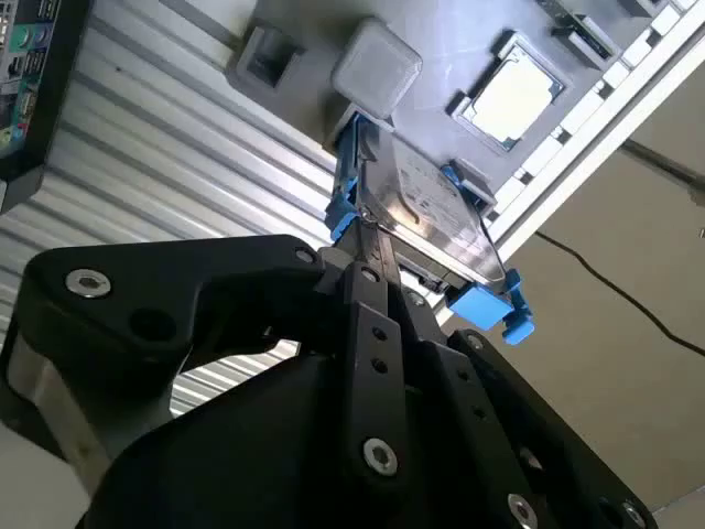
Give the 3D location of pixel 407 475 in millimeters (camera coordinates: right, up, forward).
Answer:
(8, -32, 65)

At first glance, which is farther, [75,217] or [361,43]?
[75,217]

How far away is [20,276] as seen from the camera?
397mm

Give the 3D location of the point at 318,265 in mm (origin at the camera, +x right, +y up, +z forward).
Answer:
(-8, -1, 118)

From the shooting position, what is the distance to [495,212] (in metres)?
0.36

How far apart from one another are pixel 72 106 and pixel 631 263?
4.870ft

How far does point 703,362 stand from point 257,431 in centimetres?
201.7

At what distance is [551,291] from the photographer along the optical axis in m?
1.39

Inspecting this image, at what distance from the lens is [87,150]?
331 mm

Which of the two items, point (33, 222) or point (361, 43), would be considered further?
point (33, 222)

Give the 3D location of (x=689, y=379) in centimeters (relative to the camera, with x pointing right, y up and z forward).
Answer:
(127.8, -44.2, 162.8)

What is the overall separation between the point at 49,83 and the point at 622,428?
7.158 feet

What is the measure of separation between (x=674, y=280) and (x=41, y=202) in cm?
163.8

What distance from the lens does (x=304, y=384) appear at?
0.08m

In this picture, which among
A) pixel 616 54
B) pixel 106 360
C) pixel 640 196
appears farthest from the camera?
pixel 640 196

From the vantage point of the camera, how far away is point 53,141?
1.074 feet

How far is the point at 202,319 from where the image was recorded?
9.1 cm

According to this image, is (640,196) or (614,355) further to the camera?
(614,355)

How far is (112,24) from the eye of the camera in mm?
285

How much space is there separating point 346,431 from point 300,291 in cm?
5.0

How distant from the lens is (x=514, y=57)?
0.933 ft

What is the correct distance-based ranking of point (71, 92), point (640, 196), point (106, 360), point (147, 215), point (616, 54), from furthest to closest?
point (640, 196)
point (147, 215)
point (71, 92)
point (616, 54)
point (106, 360)

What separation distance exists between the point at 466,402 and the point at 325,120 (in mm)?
270
